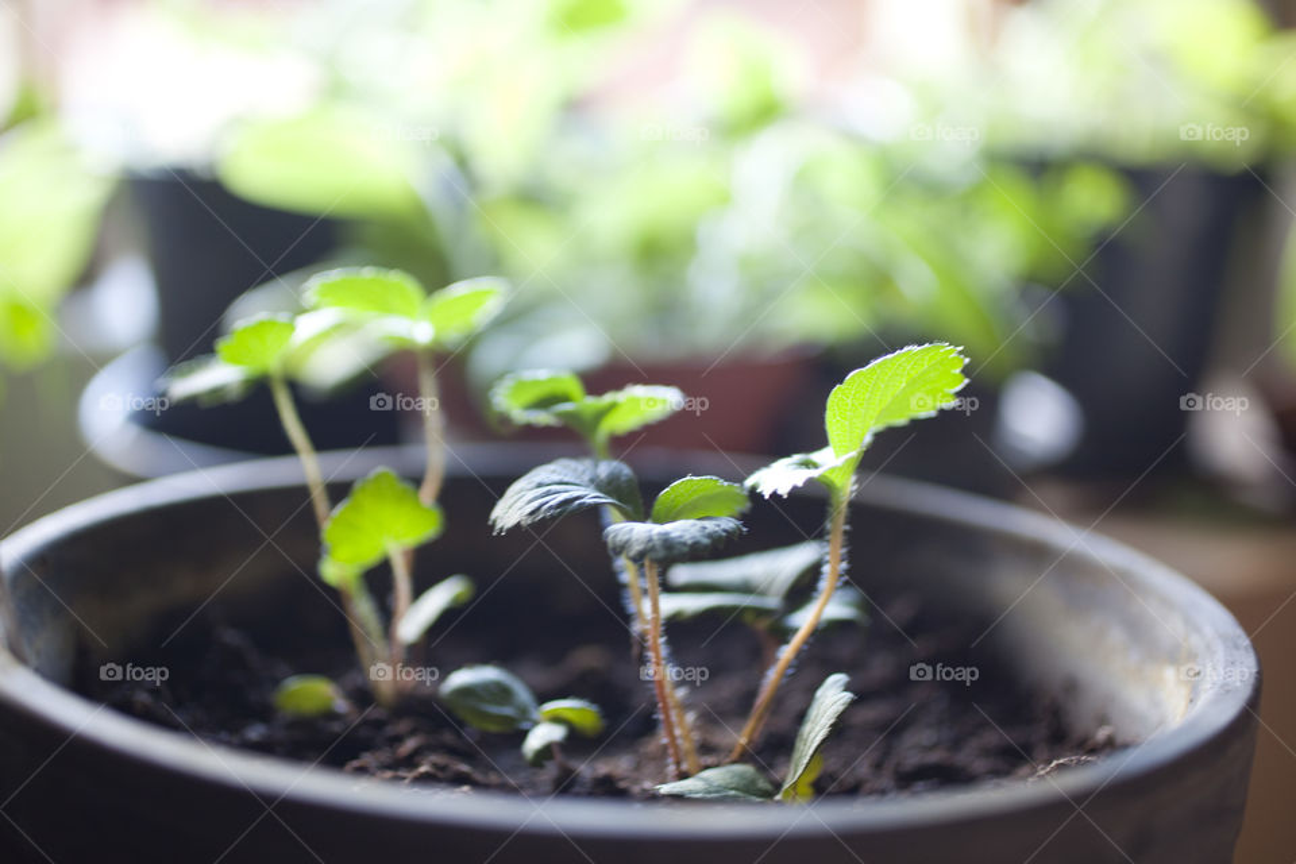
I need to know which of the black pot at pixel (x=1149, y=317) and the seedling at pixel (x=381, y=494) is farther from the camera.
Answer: The black pot.
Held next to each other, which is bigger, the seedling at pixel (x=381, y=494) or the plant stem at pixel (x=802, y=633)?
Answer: The seedling.
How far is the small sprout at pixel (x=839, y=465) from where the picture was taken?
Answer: 23.1 cm.
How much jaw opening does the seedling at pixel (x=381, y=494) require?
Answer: 4.3 cm.
